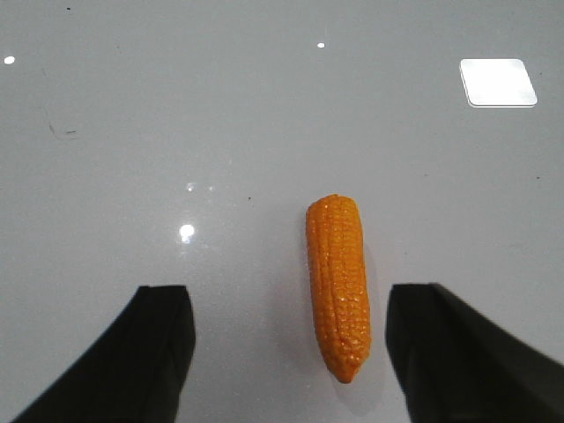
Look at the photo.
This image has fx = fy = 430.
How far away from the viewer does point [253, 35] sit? The camera is 20.5 inches from point [253, 35].
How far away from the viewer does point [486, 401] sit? The camera is 3.0 inches from point [486, 401].
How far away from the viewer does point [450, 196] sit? The camera is 15.1 inches from point [450, 196].
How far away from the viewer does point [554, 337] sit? The camera is 12.4 inches from point [554, 337].
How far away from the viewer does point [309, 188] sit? The camera is 15.5 inches from point [309, 188].
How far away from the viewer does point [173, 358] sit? The camera is 3.7 inches from point [173, 358].
